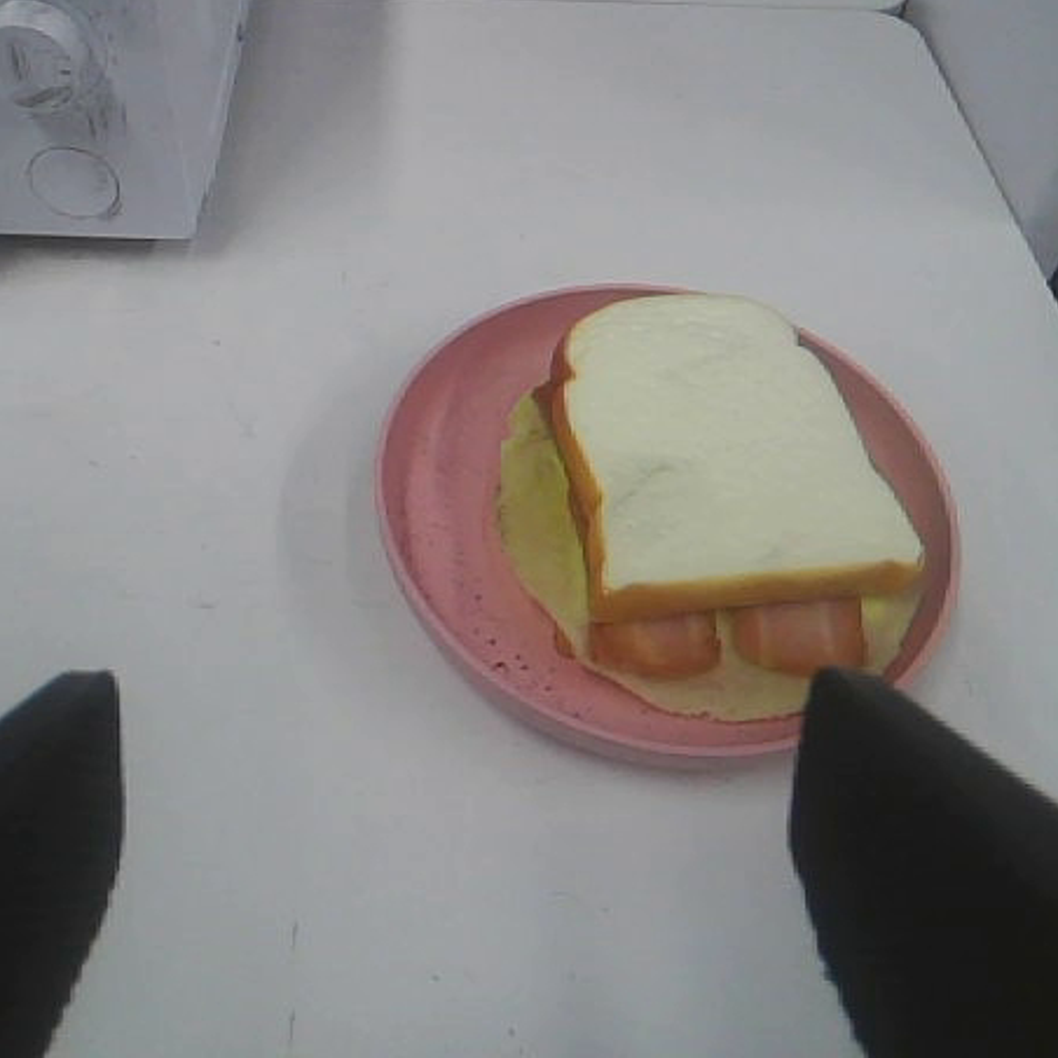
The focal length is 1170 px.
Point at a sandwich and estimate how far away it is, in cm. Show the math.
Pixel: (710, 541)
Edges: (537, 602), (855, 426)
Span in the image = √((855 - 537)² + (602 - 426)²) = 363 px
Real span ≈ 12.7 cm
Depth = focal length · real span / span in the image = 1170 · 12.7 / 363 = 40.9 cm
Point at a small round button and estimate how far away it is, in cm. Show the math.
Pixel: (71, 181)
Edges: (29, 182), (118, 182)
Span in the image = 118 - 29 = 89 px
Real span ≈ 3.6 cm
Depth = focal length · real span / span in the image = 1170 · 3.6 / 89 = 47.3 cm
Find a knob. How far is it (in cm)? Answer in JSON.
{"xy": [33, 52], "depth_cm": 42.6}
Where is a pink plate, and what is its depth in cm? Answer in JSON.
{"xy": [445, 427], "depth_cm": 45.5}
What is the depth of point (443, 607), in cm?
41.0
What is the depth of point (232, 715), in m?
0.387
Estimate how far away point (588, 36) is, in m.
0.667
